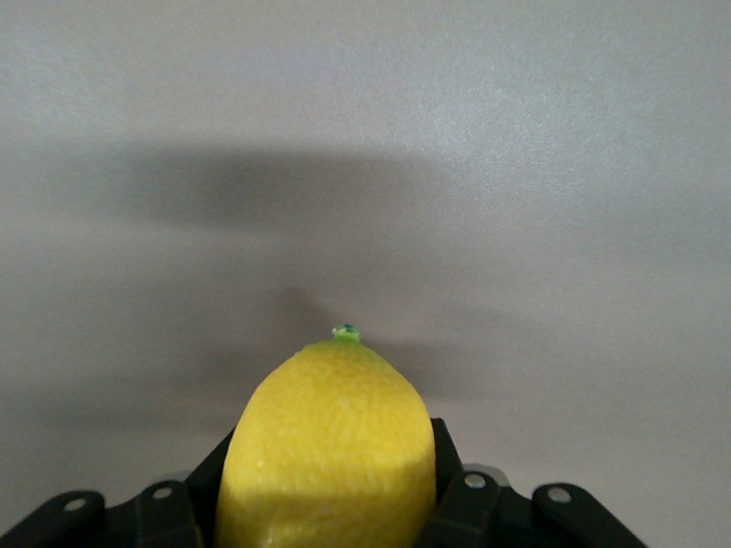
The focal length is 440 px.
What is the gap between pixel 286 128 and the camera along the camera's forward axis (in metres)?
0.185

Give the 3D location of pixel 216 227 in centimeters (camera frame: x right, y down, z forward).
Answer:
(-6.8, -2.1, 19.7)

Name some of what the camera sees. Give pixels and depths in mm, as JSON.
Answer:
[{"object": "lemon", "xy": [329, 446], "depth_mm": 106}]

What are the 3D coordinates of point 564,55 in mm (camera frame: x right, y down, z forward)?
(78, -87, 173)

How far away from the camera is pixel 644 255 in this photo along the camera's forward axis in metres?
0.191

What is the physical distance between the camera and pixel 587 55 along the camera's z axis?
0.173 metres

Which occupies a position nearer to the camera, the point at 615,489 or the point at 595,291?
the point at 595,291

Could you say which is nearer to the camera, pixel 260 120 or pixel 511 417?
pixel 260 120

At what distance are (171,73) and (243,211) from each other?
6.3cm

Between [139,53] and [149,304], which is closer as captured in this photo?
[139,53]

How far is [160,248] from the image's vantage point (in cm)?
20.1

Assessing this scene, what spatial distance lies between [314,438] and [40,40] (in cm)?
19.7

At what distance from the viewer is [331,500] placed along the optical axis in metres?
0.100

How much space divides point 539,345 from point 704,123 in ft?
0.370

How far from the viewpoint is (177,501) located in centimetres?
10.5

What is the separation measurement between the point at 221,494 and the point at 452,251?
0.130 metres

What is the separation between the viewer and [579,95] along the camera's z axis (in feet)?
0.579

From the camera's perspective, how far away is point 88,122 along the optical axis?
188 millimetres
